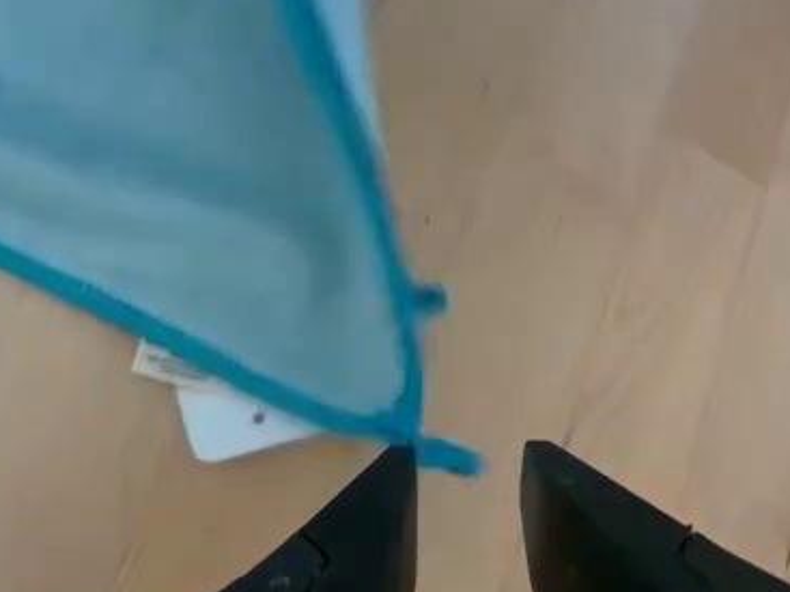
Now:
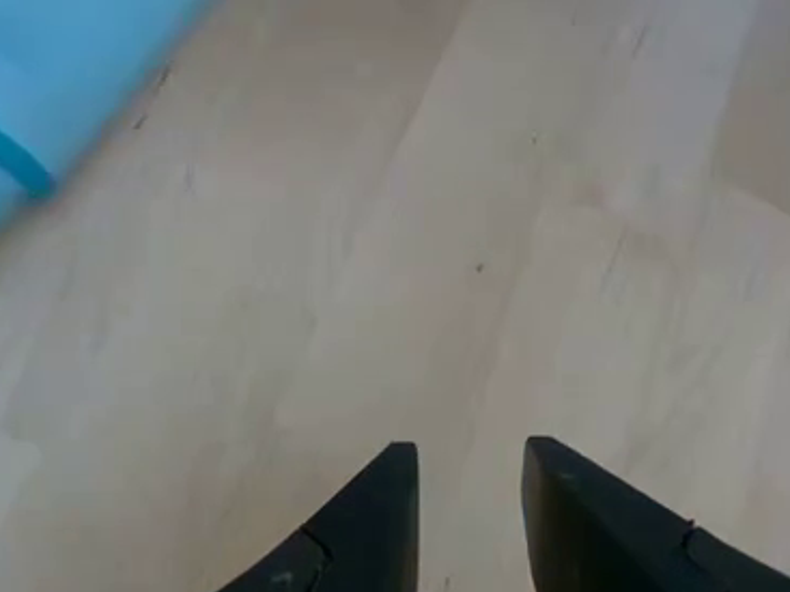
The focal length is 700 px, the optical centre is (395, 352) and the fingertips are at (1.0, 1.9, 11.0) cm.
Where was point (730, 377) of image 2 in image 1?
[676, 336]
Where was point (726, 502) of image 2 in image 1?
[670, 460]
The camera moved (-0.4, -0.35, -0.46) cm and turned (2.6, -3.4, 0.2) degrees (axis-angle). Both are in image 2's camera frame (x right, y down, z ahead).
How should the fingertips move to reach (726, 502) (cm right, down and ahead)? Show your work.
Match in image 1: (670, 460)
Lens distortion: small
Without the rotation = (670, 460) rotated by (-2.6, 3.4, -0.2) degrees = (722, 495)
Disparity in y = 495 - 502 = -7 px, too small to triangulate
Estimated depth ≈ 20.7 cm
Right of the camera = (x - centre x) · depth / focal length = (726 - 395) · 20.7 / 700 = 9.8 cm
Down from the camera = (y - centre y) · depth / focal length = (502 - 352) · 20.7 / 700 = 4.4 cm
From the fingertips = (right, down, depth) - fingertips = (9.8, 4.4, 20.7) - (1.0, 1.9, 11.0) = (8.8, 2.5, 9.7) cm
Is that point where the fingertips would close? no
